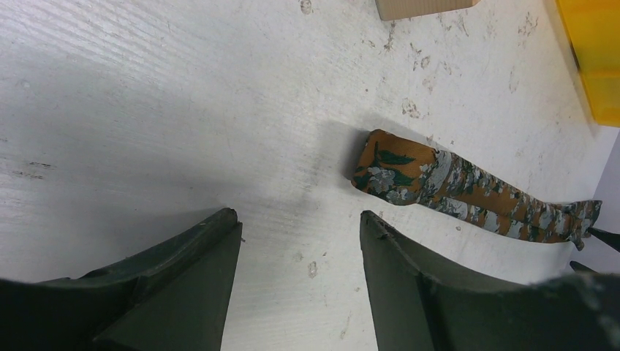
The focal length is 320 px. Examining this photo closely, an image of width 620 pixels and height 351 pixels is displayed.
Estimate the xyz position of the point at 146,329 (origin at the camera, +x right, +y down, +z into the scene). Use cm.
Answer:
(-3.5, 3.2, 6.7)

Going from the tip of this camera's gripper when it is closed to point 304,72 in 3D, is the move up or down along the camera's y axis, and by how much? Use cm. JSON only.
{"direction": "up", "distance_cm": 7.0}

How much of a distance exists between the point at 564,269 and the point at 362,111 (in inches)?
26.64

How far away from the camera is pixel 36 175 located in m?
0.105

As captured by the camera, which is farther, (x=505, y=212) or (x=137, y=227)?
(x=505, y=212)

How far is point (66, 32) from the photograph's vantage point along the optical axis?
0.100 meters

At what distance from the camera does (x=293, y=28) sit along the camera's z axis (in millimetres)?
147

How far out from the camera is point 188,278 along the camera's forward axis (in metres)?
0.089

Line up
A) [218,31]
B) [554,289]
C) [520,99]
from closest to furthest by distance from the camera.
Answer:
[554,289] → [218,31] → [520,99]

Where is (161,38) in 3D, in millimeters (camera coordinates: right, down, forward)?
(-54, -52, 117)

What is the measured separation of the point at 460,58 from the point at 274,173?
17.1 centimetres

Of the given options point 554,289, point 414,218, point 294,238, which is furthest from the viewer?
point 414,218

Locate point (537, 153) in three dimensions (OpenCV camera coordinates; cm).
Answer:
(27.4, -3.1, 37.4)

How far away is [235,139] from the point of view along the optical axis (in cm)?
14.4

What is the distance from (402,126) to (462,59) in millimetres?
78

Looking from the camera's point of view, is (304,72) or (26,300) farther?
(304,72)

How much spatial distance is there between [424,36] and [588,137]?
1.503ft

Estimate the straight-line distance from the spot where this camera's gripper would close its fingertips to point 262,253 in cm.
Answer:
3.6

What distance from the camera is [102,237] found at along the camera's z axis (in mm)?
121

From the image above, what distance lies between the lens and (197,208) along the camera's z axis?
0.141m

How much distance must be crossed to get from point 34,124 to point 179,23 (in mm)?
60

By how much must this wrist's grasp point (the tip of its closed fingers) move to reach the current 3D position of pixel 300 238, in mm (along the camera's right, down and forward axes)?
(0, 17, 33)

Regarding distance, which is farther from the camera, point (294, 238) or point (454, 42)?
point (454, 42)

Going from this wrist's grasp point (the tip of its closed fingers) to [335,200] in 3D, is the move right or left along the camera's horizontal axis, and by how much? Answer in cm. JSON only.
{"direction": "right", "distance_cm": 2.2}

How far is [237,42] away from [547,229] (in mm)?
492

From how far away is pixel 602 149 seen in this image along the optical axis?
0.563 metres

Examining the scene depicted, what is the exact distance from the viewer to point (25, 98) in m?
0.099
